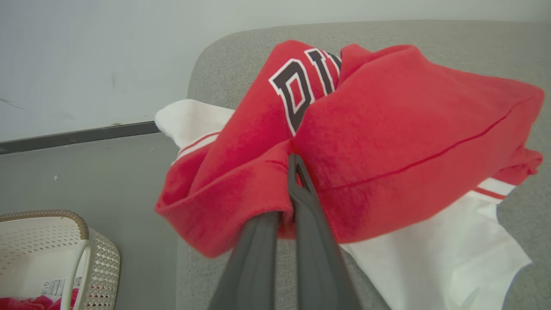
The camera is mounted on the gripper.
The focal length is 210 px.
- distance camera to the point at (84, 299) (inches): 11.1
- 3D distance between the point at (290, 69) and the point at (105, 91) (inches): 21.2
- real distance the point at (285, 114) to the point at (100, 32) (inches): 18.0
- distance from the point at (84, 299) to the point at (184, 87) (inches): 16.6
- camera range to the point at (75, 152) (inches): 21.9
